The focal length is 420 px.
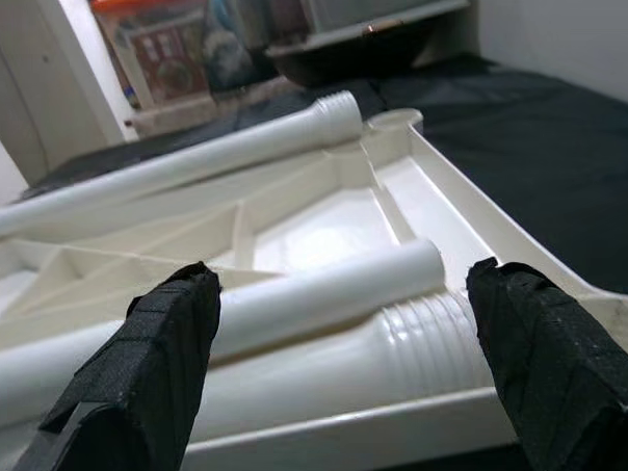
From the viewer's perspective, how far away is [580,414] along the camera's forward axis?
6.5cm

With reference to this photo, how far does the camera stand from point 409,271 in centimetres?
17.4

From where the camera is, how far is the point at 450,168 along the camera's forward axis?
29.2 centimetres

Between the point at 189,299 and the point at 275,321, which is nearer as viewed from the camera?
the point at 189,299

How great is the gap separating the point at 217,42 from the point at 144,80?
227 mm

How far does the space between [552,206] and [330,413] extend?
207 millimetres

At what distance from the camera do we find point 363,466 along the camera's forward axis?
0.152 m

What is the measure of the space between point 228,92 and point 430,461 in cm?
104.1

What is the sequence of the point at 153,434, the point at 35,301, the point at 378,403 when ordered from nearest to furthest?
the point at 153,434 → the point at 378,403 → the point at 35,301

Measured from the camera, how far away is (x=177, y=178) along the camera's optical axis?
37.1 cm

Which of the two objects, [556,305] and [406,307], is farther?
[406,307]

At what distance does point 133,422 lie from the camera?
2.40 inches

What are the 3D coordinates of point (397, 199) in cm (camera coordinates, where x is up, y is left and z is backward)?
(2.7, -6.3, -31.5)

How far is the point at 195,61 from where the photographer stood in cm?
104.2

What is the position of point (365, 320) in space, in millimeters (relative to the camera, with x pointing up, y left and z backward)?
(-35, -21, -172)

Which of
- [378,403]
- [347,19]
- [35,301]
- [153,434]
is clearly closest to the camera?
[153,434]

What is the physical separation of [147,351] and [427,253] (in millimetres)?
133

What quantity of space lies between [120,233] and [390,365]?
285 millimetres

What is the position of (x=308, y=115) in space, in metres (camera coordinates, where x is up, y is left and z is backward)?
(0.108, 0.005, -0.377)

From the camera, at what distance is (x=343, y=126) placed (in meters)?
0.371

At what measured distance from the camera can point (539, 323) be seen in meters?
0.076

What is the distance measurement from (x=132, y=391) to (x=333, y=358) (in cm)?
10.4

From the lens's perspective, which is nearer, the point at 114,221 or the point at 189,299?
the point at 189,299
